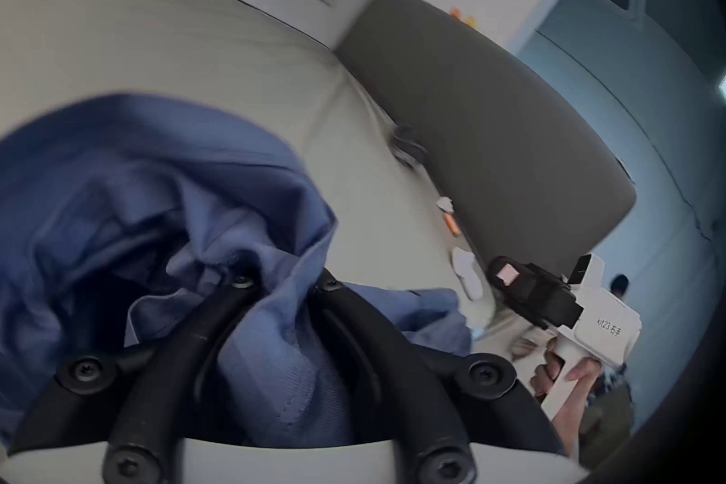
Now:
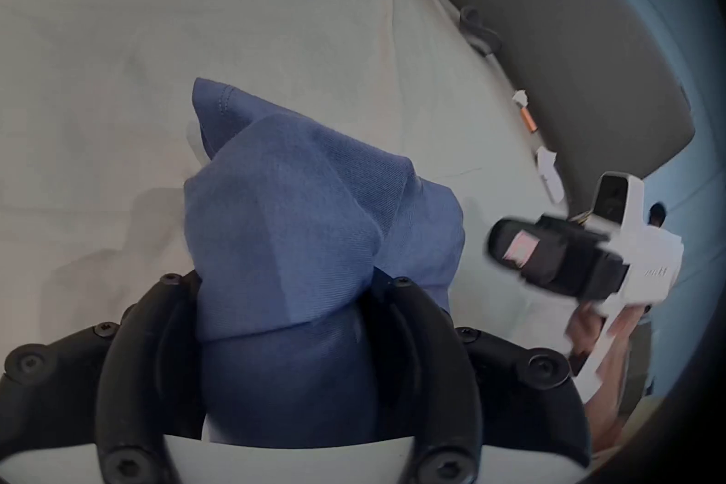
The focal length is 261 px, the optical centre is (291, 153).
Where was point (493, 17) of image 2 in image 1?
[426, 131]
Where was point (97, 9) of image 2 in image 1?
[77, 95]
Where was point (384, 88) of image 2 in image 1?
hidden
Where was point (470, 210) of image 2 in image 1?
hidden
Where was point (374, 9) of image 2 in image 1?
[294, 127]
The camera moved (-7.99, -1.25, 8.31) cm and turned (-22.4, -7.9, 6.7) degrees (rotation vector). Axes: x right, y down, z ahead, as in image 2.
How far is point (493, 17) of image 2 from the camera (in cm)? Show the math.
In image 1: (426, 131)
Lens distortion: too large to triangulate
Depth by eye ≈ 58.1 cm
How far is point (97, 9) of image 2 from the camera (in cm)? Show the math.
In image 1: (77, 95)
Lens distortion: too large to triangulate
Depth by eye ≈ 18.3 cm
